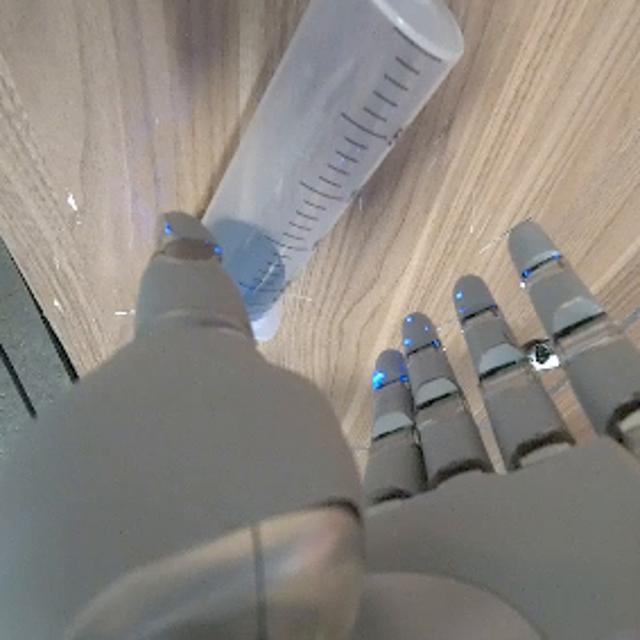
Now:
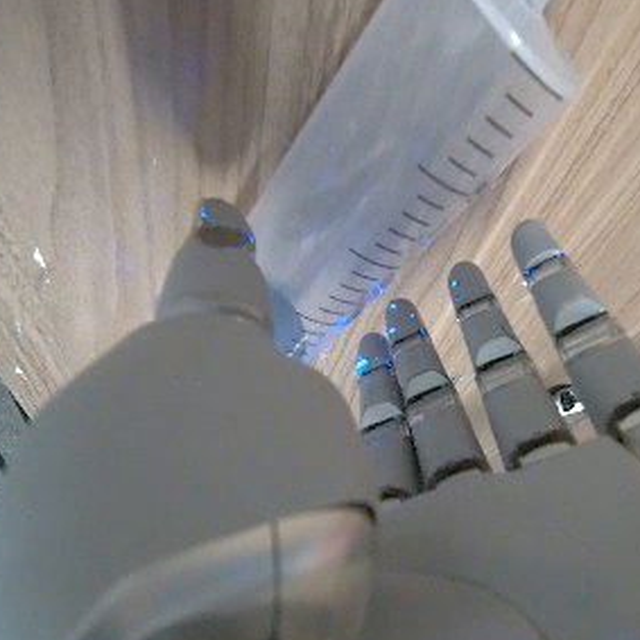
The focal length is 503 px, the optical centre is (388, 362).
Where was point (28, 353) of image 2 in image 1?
[64, 287]
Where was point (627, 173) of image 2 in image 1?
[554, 131]
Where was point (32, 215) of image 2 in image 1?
[67, 166]
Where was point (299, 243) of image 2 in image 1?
[264, 182]
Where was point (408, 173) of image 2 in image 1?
[336, 121]
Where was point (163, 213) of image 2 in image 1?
[166, 165]
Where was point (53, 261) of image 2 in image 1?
[82, 205]
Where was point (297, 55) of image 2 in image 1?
[259, 35]
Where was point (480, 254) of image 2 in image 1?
[436, 205]
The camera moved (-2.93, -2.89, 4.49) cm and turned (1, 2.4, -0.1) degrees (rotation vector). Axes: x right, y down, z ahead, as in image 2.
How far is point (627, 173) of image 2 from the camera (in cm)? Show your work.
Match in image 1: (554, 131)
Lens distortion: small, but non-square pixels can throw off triangulation
Estimated depth ~ 21.8 cm
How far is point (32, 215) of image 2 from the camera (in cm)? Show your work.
Match in image 1: (67, 166)
Lens distortion: small, but non-square pixels can throw off triangulation
Estimated depth ~ 15.8 cm
